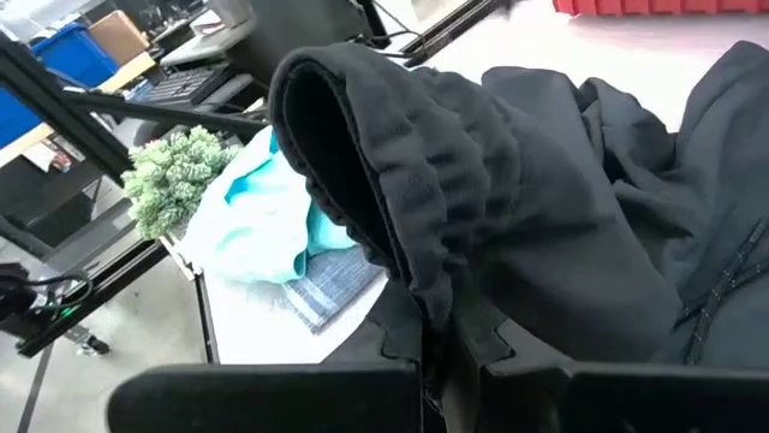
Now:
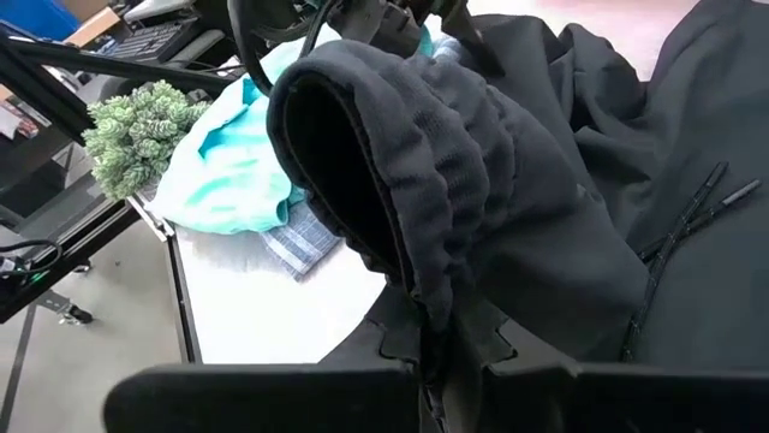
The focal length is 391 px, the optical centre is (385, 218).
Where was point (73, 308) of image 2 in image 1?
[92, 338]
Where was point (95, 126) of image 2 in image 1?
[134, 169]
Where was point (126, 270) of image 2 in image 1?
[147, 301]
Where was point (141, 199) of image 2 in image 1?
[172, 238]
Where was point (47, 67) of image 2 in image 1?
[94, 114]
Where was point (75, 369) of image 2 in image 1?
[89, 401]
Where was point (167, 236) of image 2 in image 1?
[195, 274]
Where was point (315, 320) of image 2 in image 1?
hidden
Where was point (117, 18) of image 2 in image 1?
[152, 62]
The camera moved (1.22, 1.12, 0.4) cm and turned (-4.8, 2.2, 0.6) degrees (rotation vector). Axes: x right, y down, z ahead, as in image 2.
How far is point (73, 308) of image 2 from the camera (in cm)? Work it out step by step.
Match in image 1: (92, 338)
Lens distortion: small
Corrected for the turn = (92, 338) rotated by (4.8, -2.2, -0.6) degrees = (76, 309)
Parallax in x = 76 − 73 = 3 px, too small to triangulate
Estimated depth ≈ 201.0 cm
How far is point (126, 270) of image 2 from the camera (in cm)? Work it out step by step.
Match in image 1: (147, 301)
Lens distortion: small
Corrected for the turn = (147, 301) rotated by (4.8, -2.2, -0.6) degrees = (130, 271)
Parallax in x = 130 − 126 = 4 px, too small to triangulate
Estimated depth ≈ 219.7 cm
